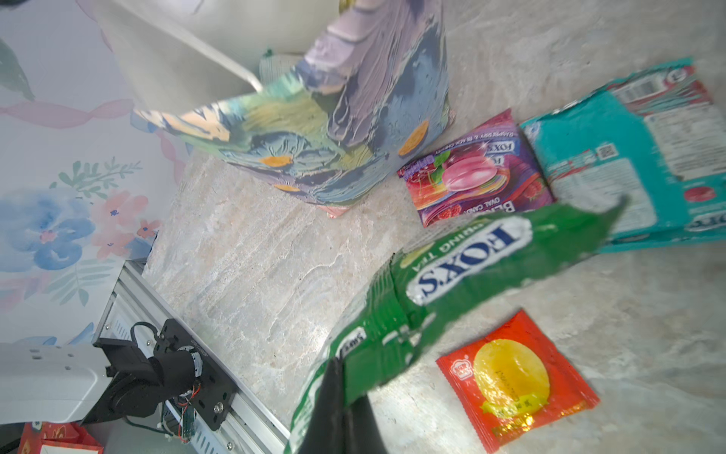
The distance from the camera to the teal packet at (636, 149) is 22.1 centimeters.
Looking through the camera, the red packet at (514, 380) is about 23.9 centimeters away.
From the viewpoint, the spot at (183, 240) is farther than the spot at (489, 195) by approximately 24.1 centimeters.
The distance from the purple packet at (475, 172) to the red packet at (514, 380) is 19.4 centimeters.
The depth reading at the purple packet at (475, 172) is 27.2 centimeters.
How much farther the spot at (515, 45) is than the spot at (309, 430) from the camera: 24.3 centimeters.
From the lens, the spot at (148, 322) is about 50.7 centimeters away.
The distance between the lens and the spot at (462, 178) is 27.6 centimeters.
